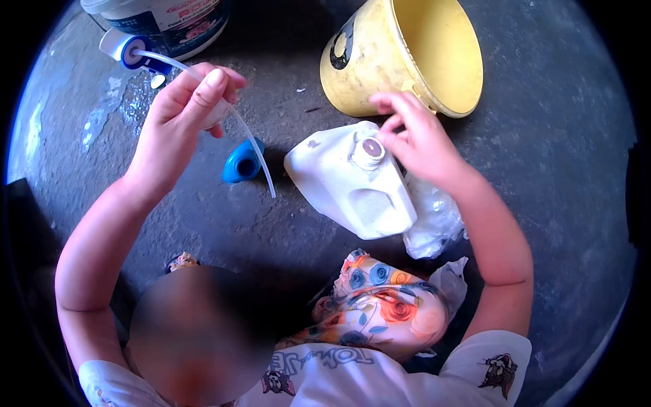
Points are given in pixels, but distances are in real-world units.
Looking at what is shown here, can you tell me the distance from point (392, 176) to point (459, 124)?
508mm

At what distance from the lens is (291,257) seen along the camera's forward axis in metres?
0.51

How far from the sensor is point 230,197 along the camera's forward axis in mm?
428

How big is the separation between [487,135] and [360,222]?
1.724 feet

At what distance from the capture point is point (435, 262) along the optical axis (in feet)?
2.23

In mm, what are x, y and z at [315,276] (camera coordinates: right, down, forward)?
(-28, 221, 551)

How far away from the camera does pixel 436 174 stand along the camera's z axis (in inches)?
7.32

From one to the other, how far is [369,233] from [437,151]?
0.595ft

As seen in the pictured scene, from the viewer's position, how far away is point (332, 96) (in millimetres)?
452

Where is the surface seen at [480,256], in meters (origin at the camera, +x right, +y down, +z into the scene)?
(0.203, 0.078, 0.207)

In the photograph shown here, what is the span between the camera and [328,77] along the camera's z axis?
1.373 ft

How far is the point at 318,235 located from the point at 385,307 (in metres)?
0.29

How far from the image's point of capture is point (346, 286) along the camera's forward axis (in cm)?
46.4

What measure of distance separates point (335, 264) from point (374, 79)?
474mm

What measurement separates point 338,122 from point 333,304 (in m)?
0.45

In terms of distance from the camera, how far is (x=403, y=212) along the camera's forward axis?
0.28 m

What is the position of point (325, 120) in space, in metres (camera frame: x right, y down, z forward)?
(0.000, -0.189, 0.490)

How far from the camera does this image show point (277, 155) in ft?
1.56
